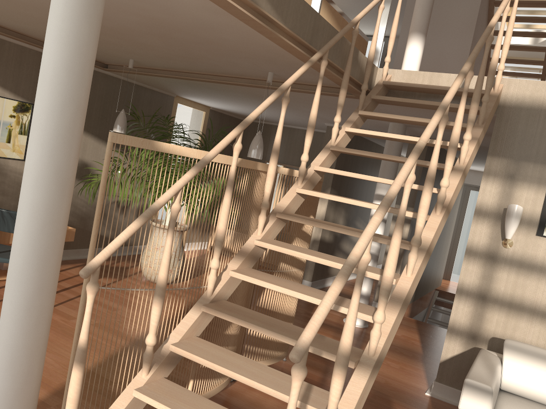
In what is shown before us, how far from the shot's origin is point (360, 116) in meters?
4.10

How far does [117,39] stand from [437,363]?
4.39 metres

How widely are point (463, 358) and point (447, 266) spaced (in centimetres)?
707

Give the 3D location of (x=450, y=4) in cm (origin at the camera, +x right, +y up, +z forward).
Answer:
(273, 308, 788)

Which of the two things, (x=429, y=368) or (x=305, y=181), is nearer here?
(x=305, y=181)

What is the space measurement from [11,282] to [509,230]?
11.4 ft

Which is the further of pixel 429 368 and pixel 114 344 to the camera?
pixel 429 368

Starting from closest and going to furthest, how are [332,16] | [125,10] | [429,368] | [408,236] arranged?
[125,10], [429,368], [332,16], [408,236]

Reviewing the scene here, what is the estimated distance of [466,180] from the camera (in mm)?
10803

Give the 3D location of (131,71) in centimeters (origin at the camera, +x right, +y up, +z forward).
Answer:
(-165, 155, 591)

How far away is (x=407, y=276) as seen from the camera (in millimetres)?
2666

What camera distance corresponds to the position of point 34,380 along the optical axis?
2144 millimetres

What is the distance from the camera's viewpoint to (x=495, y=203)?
163 inches

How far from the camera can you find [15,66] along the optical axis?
17.3ft

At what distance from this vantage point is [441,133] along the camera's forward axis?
2.61m

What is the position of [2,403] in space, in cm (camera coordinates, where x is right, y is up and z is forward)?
(-112, -83, 209)

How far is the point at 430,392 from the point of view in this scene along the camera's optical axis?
4309mm

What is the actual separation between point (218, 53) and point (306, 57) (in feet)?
3.61

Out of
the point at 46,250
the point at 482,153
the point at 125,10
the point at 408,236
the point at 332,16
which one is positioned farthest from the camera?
the point at 482,153

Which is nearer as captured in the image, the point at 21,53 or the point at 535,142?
the point at 535,142

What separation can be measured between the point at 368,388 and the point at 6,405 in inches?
60.8

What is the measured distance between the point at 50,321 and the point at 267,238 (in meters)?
1.37

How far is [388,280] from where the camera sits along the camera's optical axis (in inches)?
89.6
